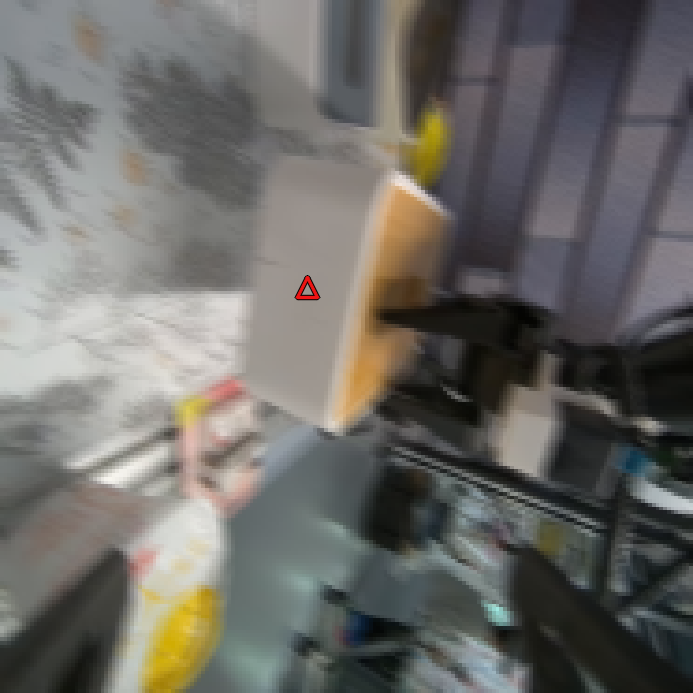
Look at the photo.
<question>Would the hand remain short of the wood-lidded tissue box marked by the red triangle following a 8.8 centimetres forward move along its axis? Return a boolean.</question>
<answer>true</answer>
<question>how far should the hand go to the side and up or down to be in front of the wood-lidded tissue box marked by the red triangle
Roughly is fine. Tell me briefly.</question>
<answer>Adjust 0 centimetres to the left and 3 centimetres up.</answer>
